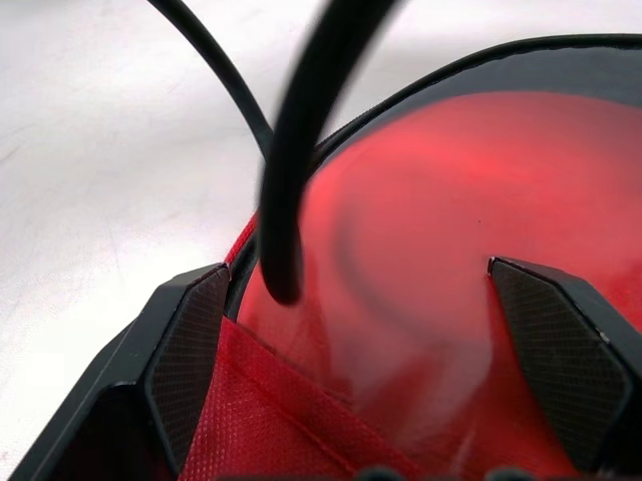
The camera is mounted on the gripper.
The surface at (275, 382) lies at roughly 9.1cm from the camera.
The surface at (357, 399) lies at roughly 9.1cm from the camera.
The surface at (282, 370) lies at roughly 9.2cm from the camera.
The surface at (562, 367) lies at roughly 7.5cm from the camera.
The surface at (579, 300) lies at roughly 7.2cm from the camera.
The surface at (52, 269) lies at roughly 15.9cm from the camera.
